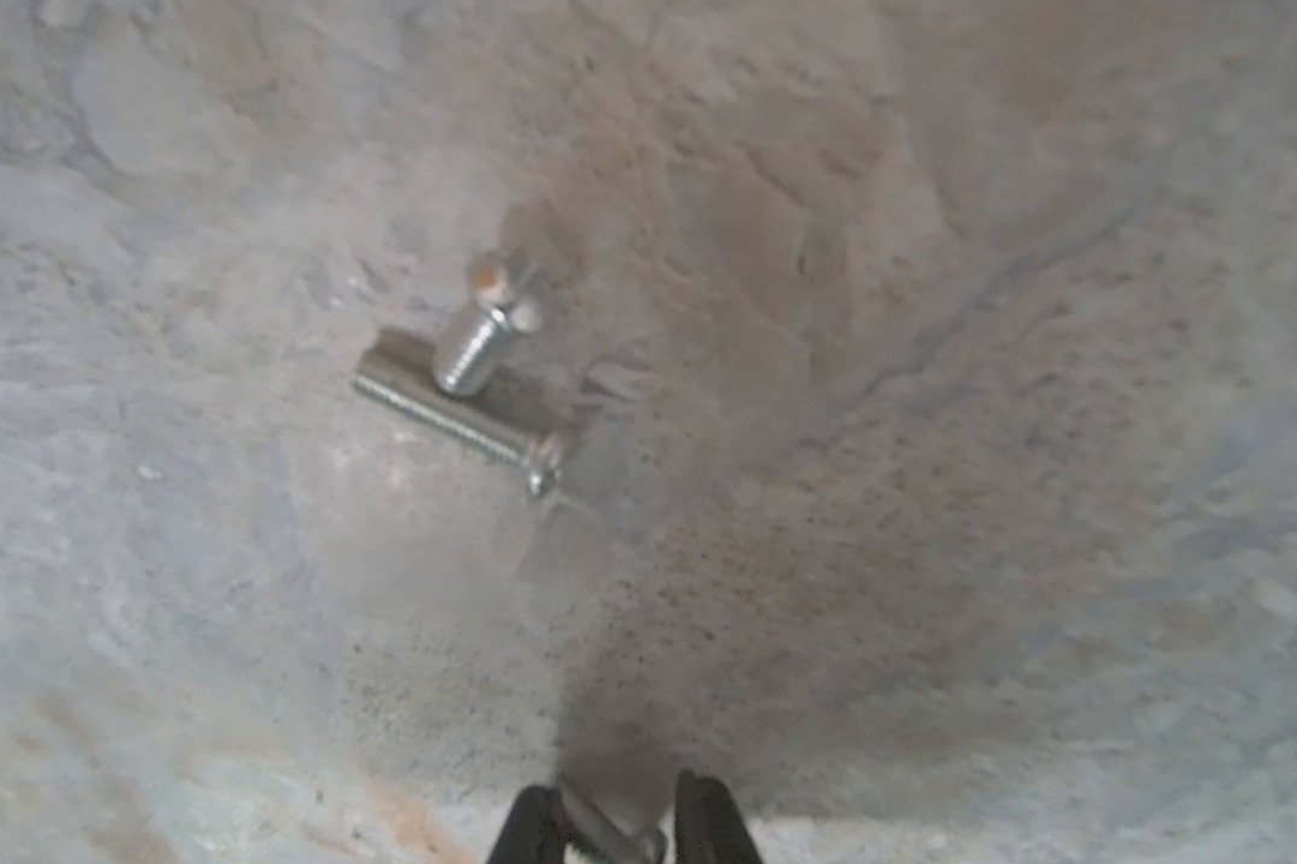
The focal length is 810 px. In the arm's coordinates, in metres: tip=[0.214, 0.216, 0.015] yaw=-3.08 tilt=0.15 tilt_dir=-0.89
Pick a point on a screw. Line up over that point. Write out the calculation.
Screw: at (385, 376)
Where the gripper would land: (627, 776)
Gap right in the picture ~ -0.024 m
Gap up in the picture ~ 0.051 m
Picture right, in the arm's axes = (cos(yaw), sin(yaw)) = (cos(-3.08), sin(-3.08)) = (-0.998, -0.062)
Picture up, in the arm's axes = (-sin(yaw), cos(yaw)) = (0.062, -0.998)
Move = gap right * picture right + gap up * picture up = -0.024 * (-0.998, -0.062) + 0.051 * (0.062, -0.998) = (0.027, -0.049) m
Goal = tip + move = (0.214, 0.216) + (0.027, -0.049) = (0.241, 0.167) m
Length of the move = sqrt(0.027**2 + (-0.049)**2) = 0.056 m
Lined up before moving (within 0.02 m)? 0.056 >= 0.02, so no
